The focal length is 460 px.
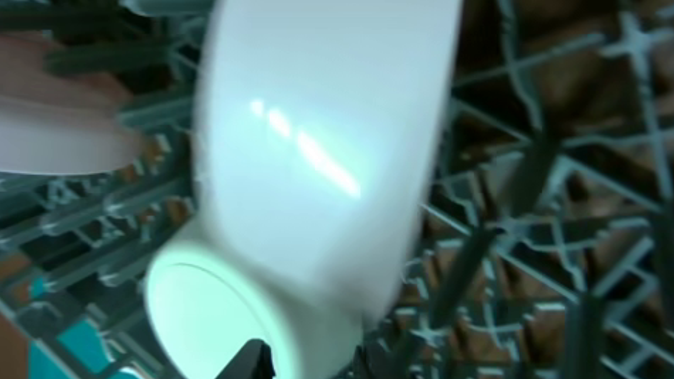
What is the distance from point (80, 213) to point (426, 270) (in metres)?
0.214

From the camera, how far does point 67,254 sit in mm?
378

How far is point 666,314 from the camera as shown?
0.420 ft

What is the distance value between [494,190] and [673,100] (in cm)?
7.3

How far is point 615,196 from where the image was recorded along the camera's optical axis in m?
0.193

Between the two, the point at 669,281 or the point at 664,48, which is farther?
the point at 664,48

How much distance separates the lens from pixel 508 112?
0.202 meters

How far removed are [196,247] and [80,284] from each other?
0.214 meters

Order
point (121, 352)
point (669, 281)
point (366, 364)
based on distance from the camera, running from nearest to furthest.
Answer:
point (366, 364)
point (669, 281)
point (121, 352)

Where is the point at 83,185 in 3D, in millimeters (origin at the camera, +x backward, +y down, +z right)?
(-380, -4, -217)

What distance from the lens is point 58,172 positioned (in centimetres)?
17.9

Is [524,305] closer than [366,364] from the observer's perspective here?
No

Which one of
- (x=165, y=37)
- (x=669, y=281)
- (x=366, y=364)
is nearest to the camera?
(x=366, y=364)

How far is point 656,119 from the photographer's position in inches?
7.23

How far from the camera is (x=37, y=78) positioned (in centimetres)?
19.4

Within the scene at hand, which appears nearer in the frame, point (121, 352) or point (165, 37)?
point (165, 37)

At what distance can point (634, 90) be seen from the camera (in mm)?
184

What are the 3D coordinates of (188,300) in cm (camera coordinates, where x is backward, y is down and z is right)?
(-21.4, 5.3, -7.1)

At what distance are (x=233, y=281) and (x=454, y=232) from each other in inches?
4.24

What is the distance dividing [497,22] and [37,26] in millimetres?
244

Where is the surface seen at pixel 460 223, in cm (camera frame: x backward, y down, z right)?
(-22.2, 1.6, 5.8)

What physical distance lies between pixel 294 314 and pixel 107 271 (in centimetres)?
12.4

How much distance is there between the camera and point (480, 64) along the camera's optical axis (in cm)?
20.5
